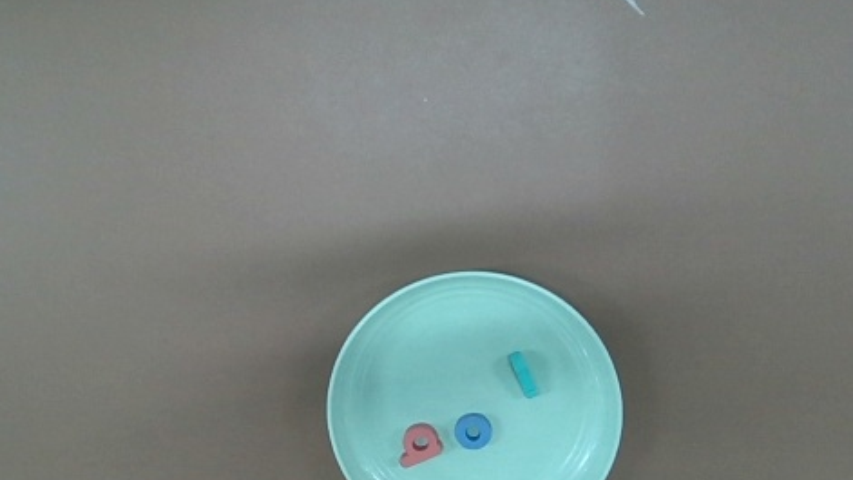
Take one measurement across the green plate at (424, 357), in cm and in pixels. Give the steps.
Actual size ≈ 19.7 cm
Edge pixels: (328, 411), (622, 411)
Apparent size = 622 - 328 = 294 px
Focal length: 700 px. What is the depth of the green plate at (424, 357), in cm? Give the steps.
Depth = focal length × actual size / apparent size = 700 × 19.7 / 294 = 46.9 cm
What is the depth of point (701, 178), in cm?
46.3
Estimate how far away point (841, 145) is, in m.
0.45
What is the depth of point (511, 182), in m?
0.47
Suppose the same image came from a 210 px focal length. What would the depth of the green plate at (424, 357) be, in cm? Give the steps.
Depth = focal length × actual size / apparent size = 210 × 19.7 / 294 = 14.1 cm
